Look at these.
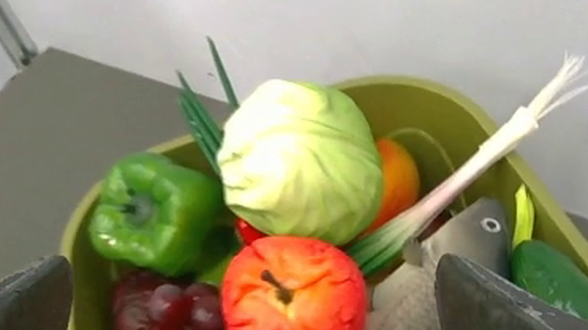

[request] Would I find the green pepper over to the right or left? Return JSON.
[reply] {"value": "left"}
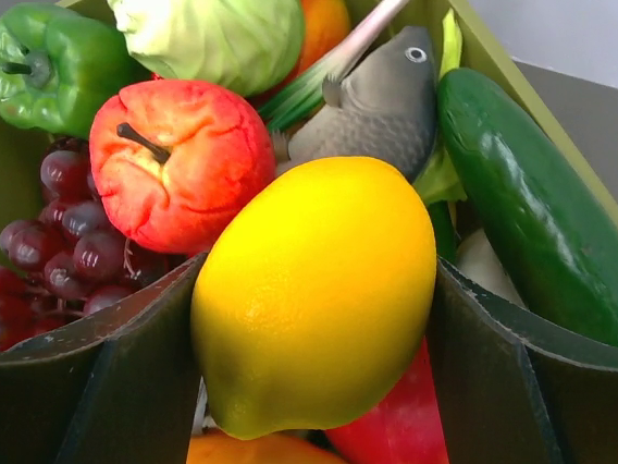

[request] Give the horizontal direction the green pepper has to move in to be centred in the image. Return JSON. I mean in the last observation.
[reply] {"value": "right"}
